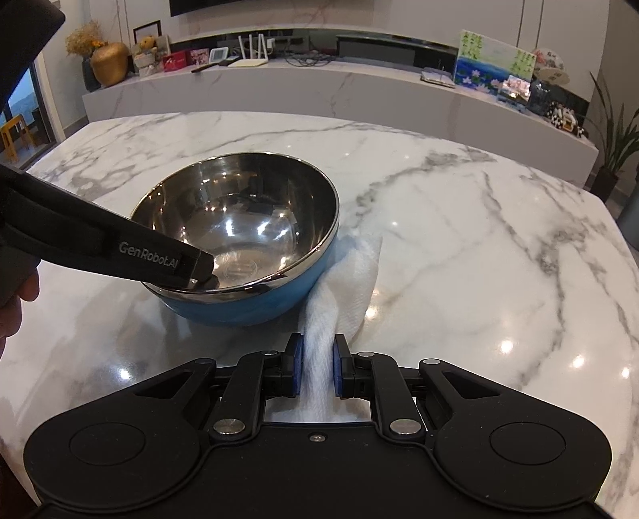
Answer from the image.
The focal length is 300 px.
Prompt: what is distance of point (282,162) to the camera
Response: 19.7cm

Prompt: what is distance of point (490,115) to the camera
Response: 105.3cm

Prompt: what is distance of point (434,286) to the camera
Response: 21.9cm

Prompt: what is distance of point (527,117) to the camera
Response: 97.7cm

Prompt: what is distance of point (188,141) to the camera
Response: 39.9cm

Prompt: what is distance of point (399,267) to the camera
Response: 23.2cm

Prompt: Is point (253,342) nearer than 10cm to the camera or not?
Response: nope

